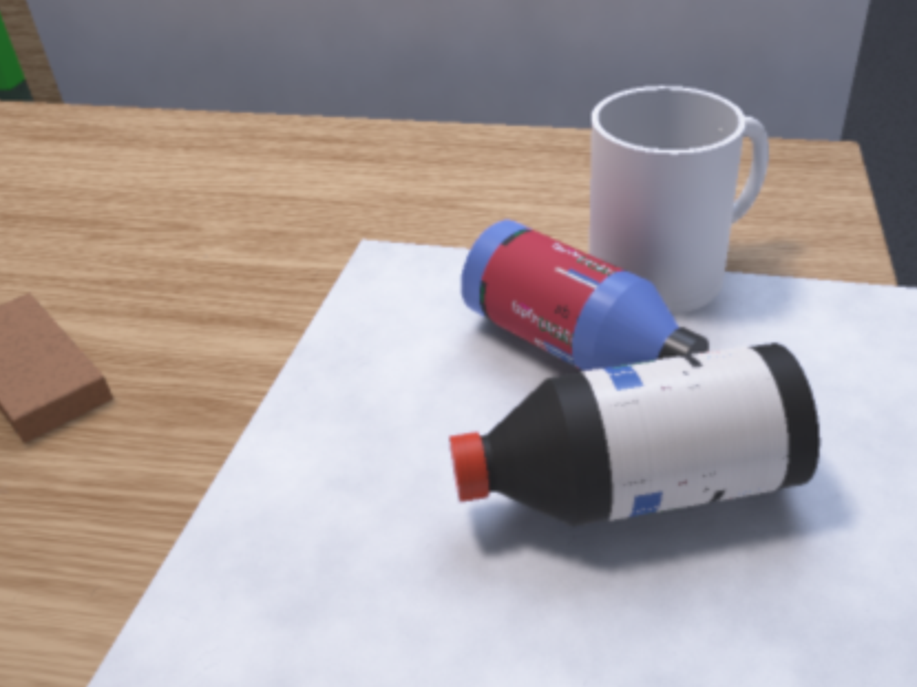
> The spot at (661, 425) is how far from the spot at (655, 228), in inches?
6.1
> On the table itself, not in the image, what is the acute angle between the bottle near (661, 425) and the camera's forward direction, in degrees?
85
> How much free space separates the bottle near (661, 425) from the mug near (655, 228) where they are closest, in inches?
3.6
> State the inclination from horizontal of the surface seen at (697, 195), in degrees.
90
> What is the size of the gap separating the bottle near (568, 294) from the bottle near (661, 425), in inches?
0.2
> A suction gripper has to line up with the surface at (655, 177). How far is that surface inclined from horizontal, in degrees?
90
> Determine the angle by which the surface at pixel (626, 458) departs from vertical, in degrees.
34
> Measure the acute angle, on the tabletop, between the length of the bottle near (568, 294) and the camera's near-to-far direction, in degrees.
42
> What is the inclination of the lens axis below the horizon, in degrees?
39
